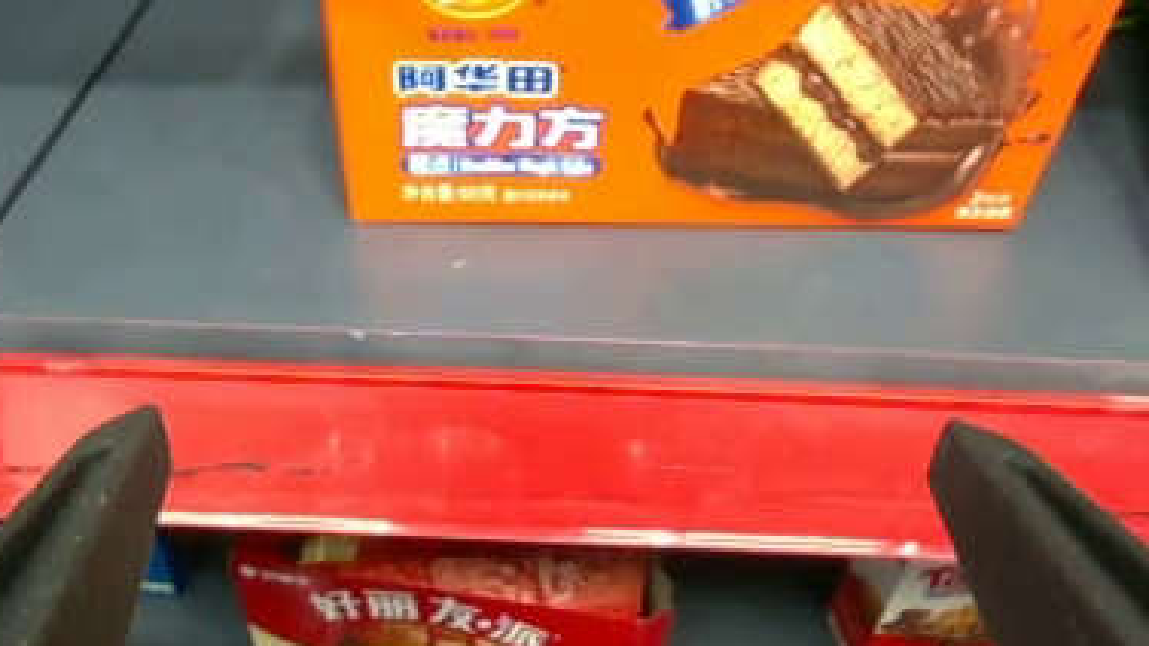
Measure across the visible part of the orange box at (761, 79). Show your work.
True span ~ 17.8 cm
Endpoints: (330, 79), (1083, 79)
Apparent span = 1083 - 330 = 753 px
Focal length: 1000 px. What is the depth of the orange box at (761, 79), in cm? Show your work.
Distance from the camera = focal length * true span / apparent span = 1000 * 17.8 / 753 = 23.6 cm
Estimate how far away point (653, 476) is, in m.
0.24
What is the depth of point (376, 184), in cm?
26.0
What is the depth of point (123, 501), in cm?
10.5
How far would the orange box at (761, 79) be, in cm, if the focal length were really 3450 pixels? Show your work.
Distance from the camera = focal length * true span / apparent span = 3450 * 17.8 / 753 = 81.6 cm
